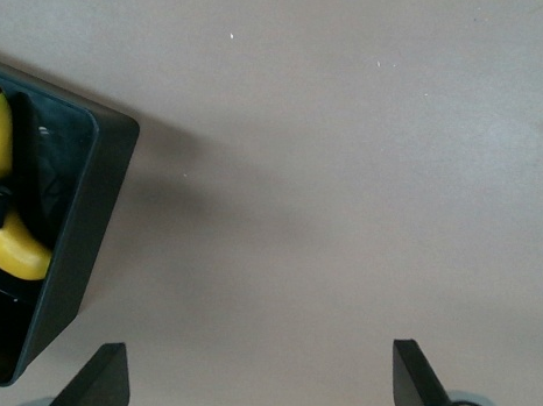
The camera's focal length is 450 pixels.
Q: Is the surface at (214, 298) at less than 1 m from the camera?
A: Yes.
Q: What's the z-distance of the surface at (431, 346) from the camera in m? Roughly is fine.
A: 0.43
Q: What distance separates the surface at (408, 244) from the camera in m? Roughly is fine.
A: 0.41
